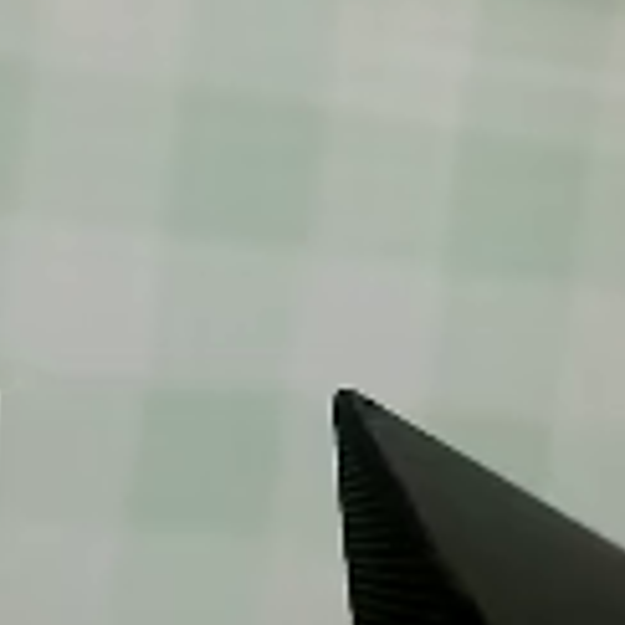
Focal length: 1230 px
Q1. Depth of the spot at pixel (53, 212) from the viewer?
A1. 31.0 cm.

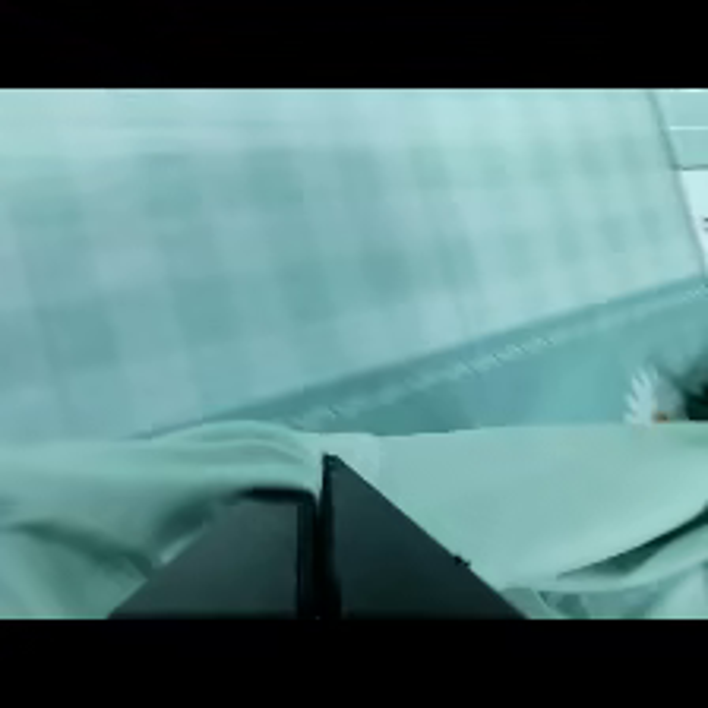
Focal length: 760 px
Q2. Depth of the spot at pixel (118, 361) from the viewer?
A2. 41.2 cm.

